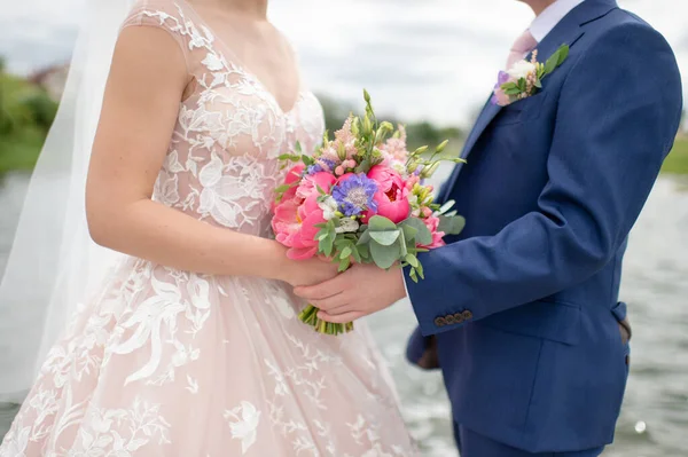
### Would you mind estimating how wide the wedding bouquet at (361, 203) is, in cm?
About 25.8 centimeters across.

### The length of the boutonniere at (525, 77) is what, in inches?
I'd say 5.1 inches.

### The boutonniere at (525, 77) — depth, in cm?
Around 133.4 centimeters.

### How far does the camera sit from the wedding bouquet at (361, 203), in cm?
122.8 centimeters or so.

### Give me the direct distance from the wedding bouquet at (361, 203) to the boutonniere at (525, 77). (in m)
I get 0.316 meters.

